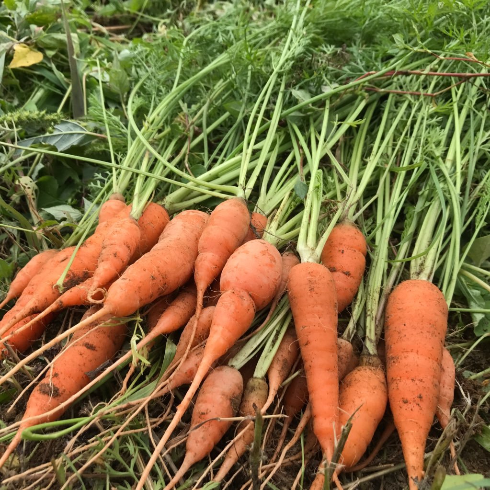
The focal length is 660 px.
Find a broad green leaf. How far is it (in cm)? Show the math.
Pixel: (61, 136)
Opposite edges: (18, 143), (87, 132)
Size in the image = √((87 − 18)² + (143 − 132)²) = 70 px
Real size ≈ 7.4 cm
Depth = focal length × real size / size in the image = 660 × 7.4 / 70 = 69.8 cm
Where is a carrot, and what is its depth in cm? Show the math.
Pixel: (317, 344)
Opposite edges: (308, 262), (330, 461)
Size in the image = √((330 − 308)² + (461 − 262)²) = 200 px
Real size ≈ 15.7 cm
Depth = focal length × real size / size in the image = 660 × 15.7 / 200 = 51.8 cm
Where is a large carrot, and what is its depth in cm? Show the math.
Pixel: (231, 314)
Opposite edges: (139, 488), (268, 243)
Size in the image = √((268 − 139)² + (488 − 243)²) = 277 px
Real size ≈ 22.3 cm
Depth = focal length × real size / size in the image = 660 × 22.3 / 277 = 53.1 cm
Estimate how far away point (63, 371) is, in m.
0.51
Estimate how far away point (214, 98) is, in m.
0.71
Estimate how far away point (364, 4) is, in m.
0.69
